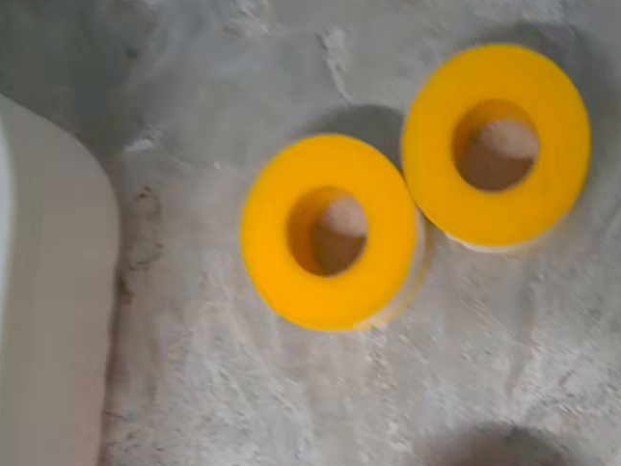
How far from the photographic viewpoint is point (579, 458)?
192mm

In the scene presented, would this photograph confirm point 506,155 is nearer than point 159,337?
Yes

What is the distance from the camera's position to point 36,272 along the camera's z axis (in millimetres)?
212

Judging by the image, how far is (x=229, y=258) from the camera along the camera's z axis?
243 mm

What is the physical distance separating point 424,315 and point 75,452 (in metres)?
0.124

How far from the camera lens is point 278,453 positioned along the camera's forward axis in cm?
22.7

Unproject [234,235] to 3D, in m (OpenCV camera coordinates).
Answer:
(-0.024, 0.002, 0.243)

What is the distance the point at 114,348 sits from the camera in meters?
0.254

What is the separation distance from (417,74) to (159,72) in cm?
9.4

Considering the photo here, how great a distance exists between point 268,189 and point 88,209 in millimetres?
63

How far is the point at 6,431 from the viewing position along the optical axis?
0.666 ft

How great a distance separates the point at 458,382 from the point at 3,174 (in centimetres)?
14.3

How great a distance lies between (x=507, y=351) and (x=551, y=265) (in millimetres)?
30

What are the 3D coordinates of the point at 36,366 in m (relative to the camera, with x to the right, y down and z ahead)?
(-0.078, 0.038, 0.214)

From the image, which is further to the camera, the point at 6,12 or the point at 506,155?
the point at 6,12

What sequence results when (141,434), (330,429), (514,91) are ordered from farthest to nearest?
(141,434), (330,429), (514,91)

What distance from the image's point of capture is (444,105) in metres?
0.200

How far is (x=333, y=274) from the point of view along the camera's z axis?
0.226 m

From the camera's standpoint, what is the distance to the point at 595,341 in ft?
0.640

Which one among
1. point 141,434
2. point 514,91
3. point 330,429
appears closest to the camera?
point 514,91

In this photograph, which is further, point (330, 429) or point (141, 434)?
point (141, 434)

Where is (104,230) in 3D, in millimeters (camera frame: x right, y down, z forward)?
(-67, 1, 247)

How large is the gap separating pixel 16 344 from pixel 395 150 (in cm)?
12.6
